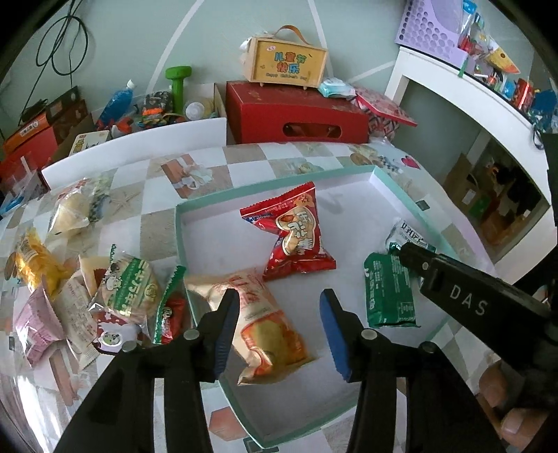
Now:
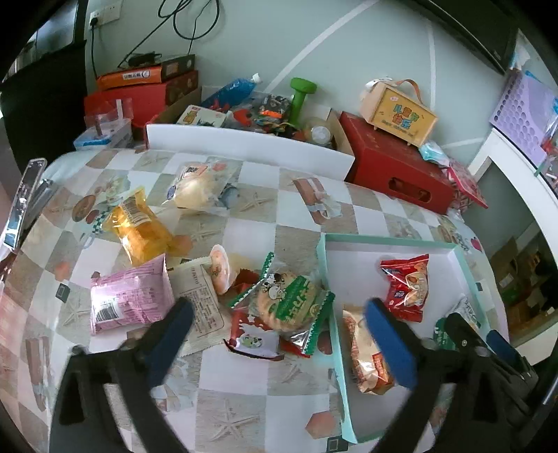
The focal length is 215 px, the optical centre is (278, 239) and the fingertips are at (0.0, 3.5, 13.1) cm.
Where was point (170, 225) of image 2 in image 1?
[61, 252]
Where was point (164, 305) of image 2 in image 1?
[51, 322]
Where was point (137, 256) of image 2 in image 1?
[33, 288]
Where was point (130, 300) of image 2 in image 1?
[29, 325]
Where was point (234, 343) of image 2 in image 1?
[99, 344]
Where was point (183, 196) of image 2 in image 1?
[57, 222]
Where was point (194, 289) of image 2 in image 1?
[73, 302]
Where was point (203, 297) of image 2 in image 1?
[80, 307]
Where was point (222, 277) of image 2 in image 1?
[85, 283]
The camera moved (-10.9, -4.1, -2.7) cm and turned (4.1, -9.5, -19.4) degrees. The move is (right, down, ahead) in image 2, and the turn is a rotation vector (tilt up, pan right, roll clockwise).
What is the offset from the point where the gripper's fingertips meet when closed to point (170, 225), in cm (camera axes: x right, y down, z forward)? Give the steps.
In image 1: (61, 252)
Lens distortion: too large to triangulate
Estimated depth ~ 24.1 cm
Right of the camera ~ -13.2 cm
Down from the camera ~ -1.8 cm
Offset = (right, down, depth) - fingertips = (-13.2, -1.8, 24.1) - (0.0, 3.5, 13.1) = (-13.2, -5.3, 11.0) cm
Would the fingertips close on that exact spot? no
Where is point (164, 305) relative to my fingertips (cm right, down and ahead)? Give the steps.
In image 1: (51, 322)
Lens distortion: too large to triangulate
Estimated depth ~ 15.0 cm
Right of the camera ~ -9.1 cm
Down from the camera ~ 5.3 cm
Offset = (right, down, depth) - fingertips = (-9.1, 5.3, 15.0) - (0.0, 3.5, 13.1) = (-9.1, 1.8, 1.9) cm
Would the fingertips close on that exact spot? no
